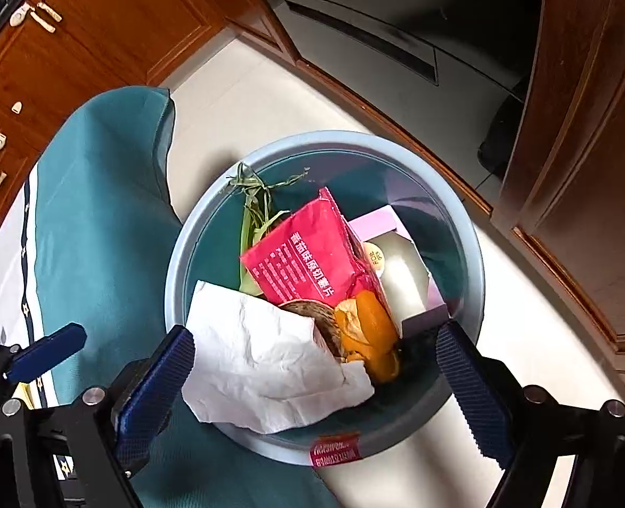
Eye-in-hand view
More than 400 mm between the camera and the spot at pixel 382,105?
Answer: yes
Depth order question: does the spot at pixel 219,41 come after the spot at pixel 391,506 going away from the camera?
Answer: yes
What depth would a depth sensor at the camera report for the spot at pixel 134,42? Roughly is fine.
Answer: Its depth is about 834 mm.
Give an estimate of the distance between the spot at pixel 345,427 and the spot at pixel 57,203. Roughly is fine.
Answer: About 367 mm.
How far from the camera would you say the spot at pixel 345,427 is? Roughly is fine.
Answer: It's about 203 mm away.
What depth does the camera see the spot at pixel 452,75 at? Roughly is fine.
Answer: Around 305 mm.
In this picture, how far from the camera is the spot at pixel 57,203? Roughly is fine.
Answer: Estimated at 288 mm.
